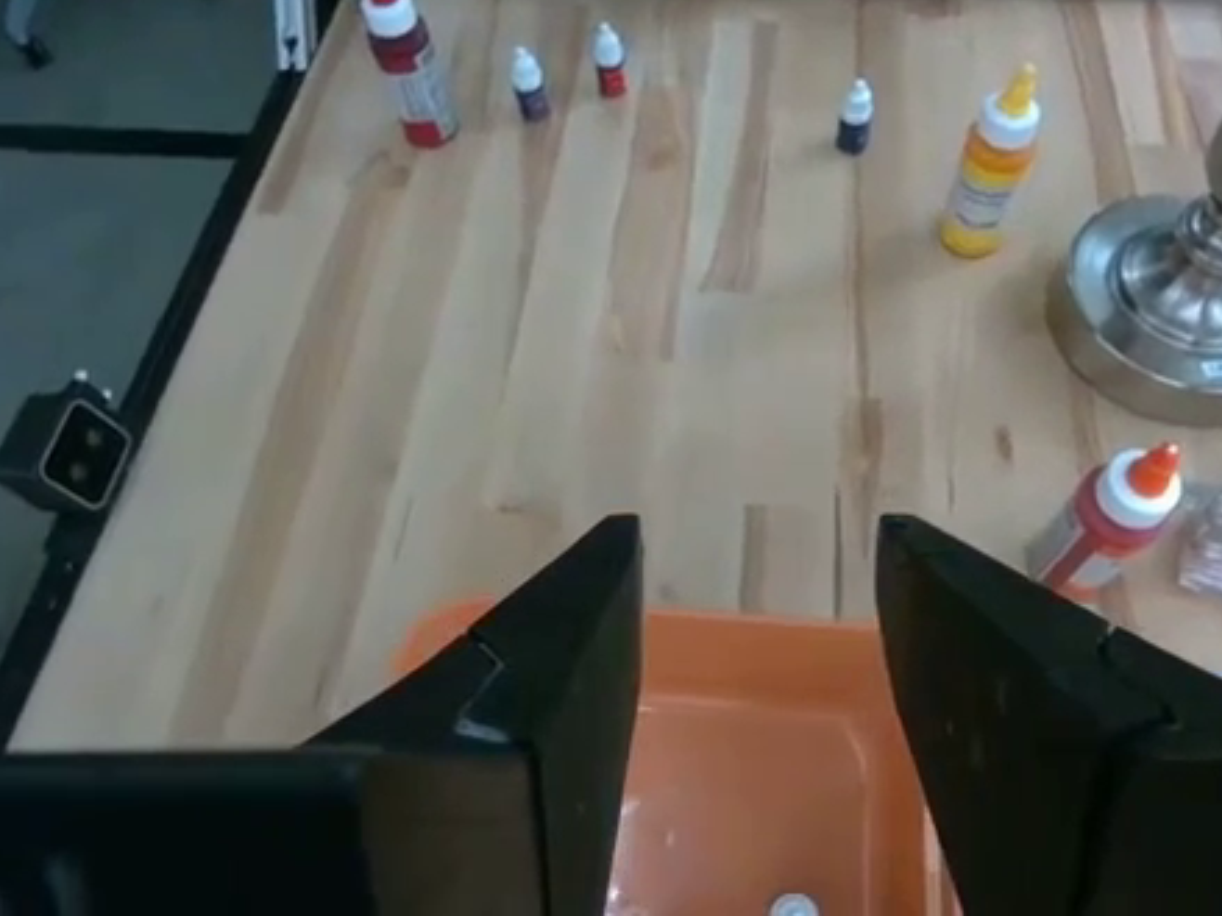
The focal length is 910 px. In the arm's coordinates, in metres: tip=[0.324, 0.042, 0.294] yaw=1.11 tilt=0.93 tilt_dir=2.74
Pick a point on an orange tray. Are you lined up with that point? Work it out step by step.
Orange tray: pixel (772, 803)
Going straight down, the gripper lands at: (781, 857)
Error right in the image ≈ -0.003 m
Error up in the image ≈ 0.021 m
Image right, in the arm's axes = (cos(yaw), sin(yaw)) = (cos(1.11), sin(1.11)) = (0.445, 0.896)
Image up, in the arm's axes = (-sin(yaw), cos(yaw)) = (-0.896, 0.445)
Move = error right * image right + error up * image up = -0.003 * (0.445, 0.896) + 0.021 * (-0.896, 0.445) = (-0.020, 0.007) m
Goal = tip + move = (0.324, 0.042) + (-0.020, 0.007) = (0.304, 0.049) m
Distance to move = sqrt((-0.020)^2 + 0.007^2) = 0.021 m
Lined up (within 0.02 m)? 0.021 >= 0.02, so no
